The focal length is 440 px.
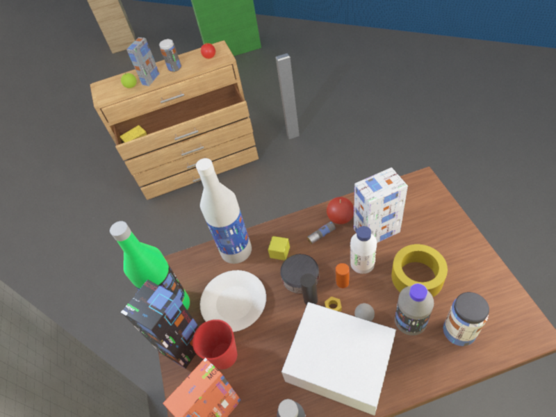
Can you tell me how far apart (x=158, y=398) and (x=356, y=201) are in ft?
3.927

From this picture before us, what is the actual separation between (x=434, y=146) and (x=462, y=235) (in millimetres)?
1374

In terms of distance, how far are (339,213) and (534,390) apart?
1.087 meters

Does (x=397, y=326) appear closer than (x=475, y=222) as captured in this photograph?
Yes

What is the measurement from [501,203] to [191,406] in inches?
70.11

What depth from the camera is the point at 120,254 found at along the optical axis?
2.097m

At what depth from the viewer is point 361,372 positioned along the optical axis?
79.1cm

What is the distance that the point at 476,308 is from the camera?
777 mm

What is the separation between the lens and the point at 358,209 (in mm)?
961

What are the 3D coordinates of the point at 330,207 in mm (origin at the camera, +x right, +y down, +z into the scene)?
(124, -2, 1037)

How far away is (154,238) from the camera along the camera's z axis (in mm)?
2132

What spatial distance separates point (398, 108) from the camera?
2.473 metres

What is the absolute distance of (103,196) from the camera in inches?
92.35

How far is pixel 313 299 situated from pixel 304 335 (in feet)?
0.315

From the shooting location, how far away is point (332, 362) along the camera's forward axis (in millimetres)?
808

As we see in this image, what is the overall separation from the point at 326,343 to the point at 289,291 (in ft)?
0.569

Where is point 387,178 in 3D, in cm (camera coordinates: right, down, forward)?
(22.8, -6.3, 91.8)

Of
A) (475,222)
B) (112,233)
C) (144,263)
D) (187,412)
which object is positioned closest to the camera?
(187,412)

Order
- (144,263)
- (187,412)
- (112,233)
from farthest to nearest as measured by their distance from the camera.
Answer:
(144,263), (112,233), (187,412)

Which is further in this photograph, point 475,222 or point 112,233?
point 475,222

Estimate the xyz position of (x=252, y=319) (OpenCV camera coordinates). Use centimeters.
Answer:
(-5.4, 23.4, 92.8)

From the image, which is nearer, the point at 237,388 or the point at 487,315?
the point at 487,315

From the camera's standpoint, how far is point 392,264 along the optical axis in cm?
98.4
